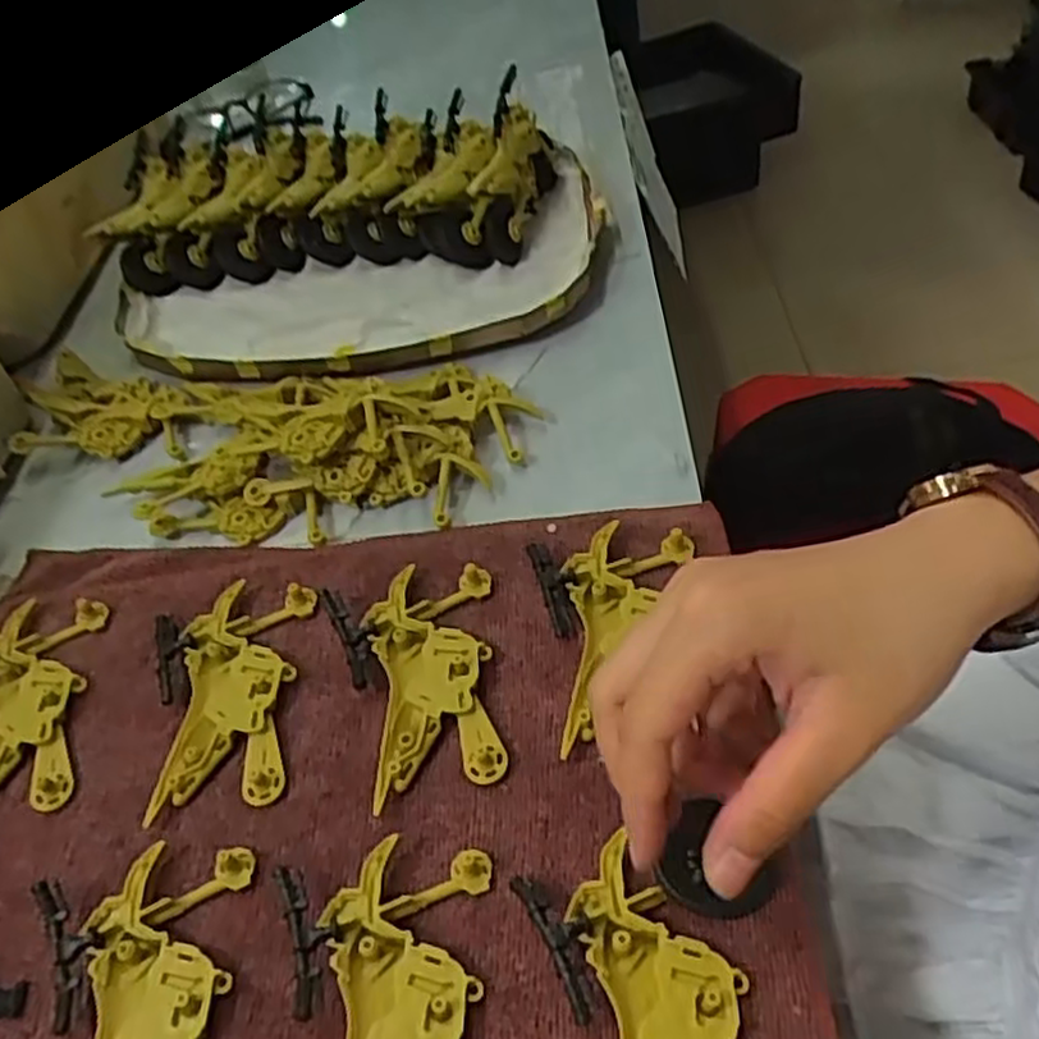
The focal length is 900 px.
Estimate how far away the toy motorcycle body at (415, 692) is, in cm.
35.7
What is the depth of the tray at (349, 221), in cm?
55.9
